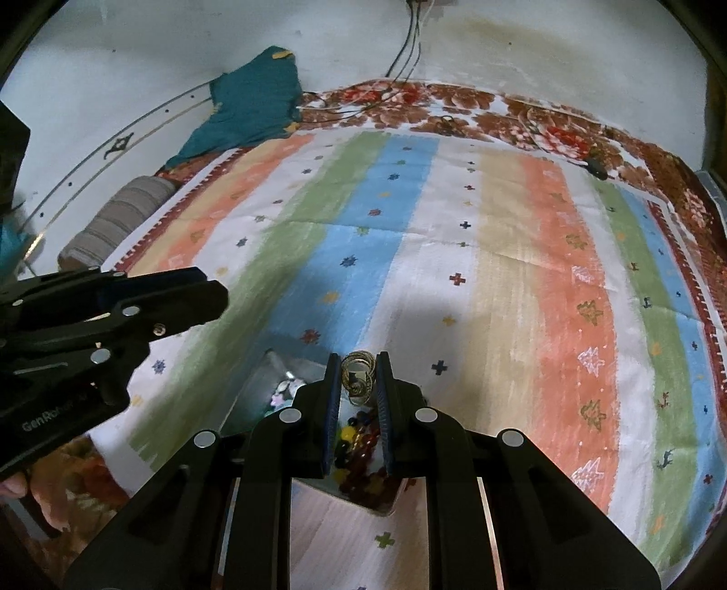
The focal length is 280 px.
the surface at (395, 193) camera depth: 455 millimetres
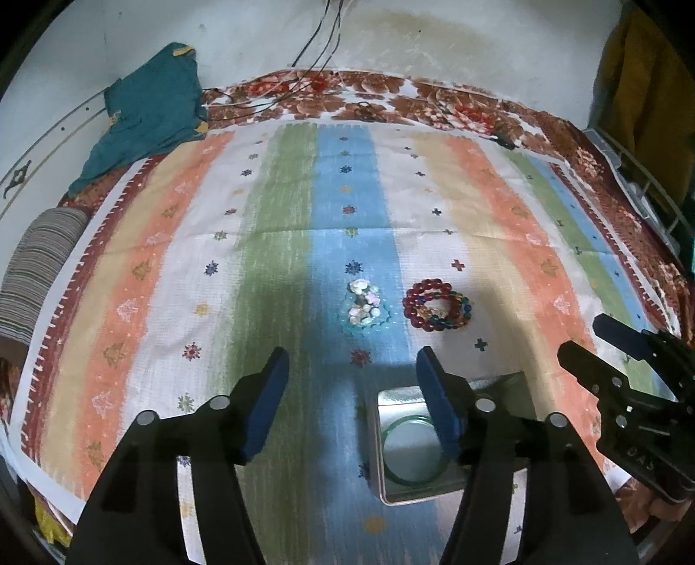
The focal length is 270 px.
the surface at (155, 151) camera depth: 503 millimetres
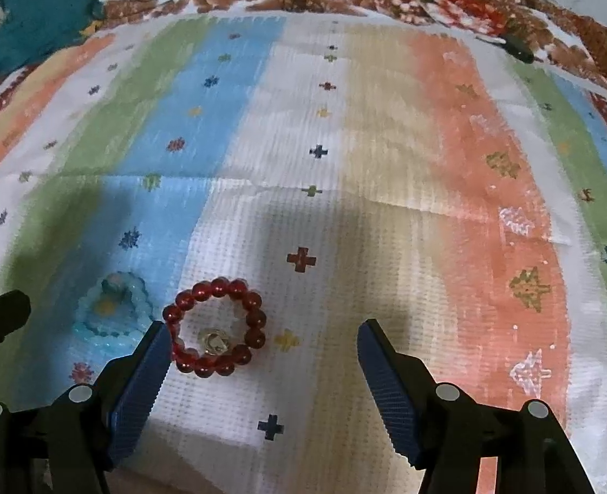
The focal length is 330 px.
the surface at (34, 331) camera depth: 198 millimetres
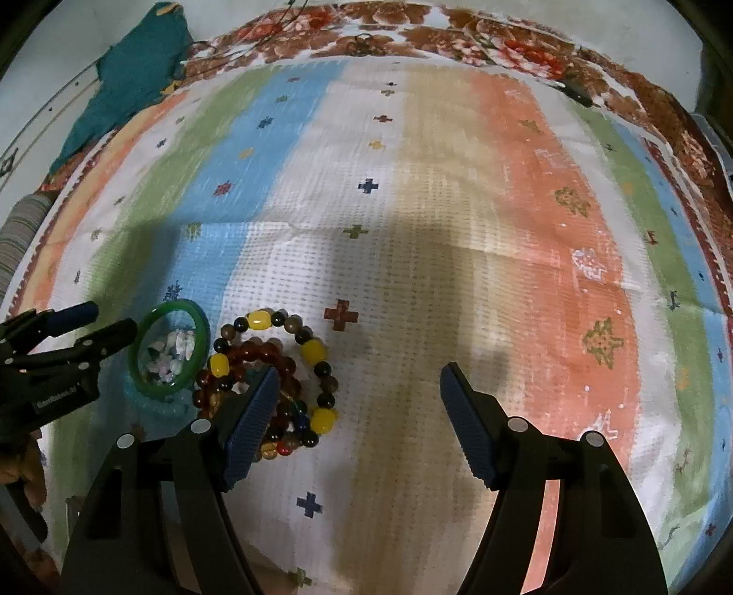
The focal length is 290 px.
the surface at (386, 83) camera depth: 307 millimetres
